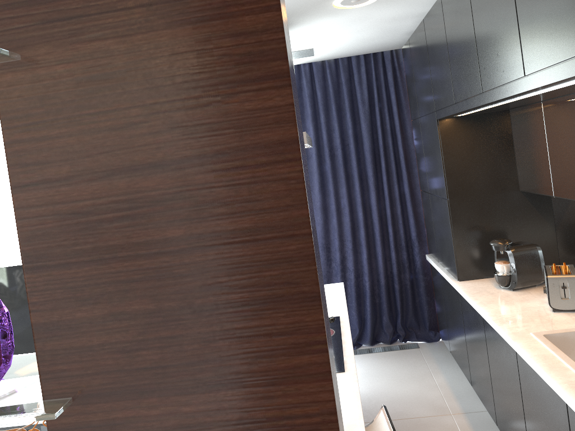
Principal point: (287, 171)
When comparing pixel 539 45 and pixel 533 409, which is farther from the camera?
pixel 533 409

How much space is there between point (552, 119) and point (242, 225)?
2.72 m

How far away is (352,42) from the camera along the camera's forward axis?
148 inches

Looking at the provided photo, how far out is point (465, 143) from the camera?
131 inches

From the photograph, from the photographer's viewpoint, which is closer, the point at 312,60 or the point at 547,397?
the point at 547,397

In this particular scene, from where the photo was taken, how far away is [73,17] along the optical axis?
1.49ft

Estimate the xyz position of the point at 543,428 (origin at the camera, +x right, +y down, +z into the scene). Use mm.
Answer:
(1108, 1113, 2144)

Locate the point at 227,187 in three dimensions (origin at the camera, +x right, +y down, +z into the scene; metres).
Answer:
(-0.05, 0.01, 0.45)

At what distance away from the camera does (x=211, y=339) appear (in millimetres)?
455

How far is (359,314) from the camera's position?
14.5ft

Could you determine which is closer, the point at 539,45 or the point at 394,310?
the point at 539,45

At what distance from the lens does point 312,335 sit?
0.45 meters

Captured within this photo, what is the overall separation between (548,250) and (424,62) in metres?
1.52

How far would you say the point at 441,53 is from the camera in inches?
118

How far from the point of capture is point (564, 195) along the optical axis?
269 centimetres

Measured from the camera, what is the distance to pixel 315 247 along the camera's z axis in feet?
1.56

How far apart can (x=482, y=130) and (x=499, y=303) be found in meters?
1.14

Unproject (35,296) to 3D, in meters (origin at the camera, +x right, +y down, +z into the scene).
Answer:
(-0.24, 0.12, 0.47)

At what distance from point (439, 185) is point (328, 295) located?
110 centimetres

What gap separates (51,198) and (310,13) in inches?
102

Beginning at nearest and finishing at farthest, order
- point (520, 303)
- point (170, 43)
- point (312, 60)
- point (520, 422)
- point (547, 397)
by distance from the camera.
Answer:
1. point (170, 43)
2. point (547, 397)
3. point (520, 422)
4. point (520, 303)
5. point (312, 60)

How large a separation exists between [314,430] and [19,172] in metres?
0.36

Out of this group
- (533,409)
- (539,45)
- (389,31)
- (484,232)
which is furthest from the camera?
(389,31)
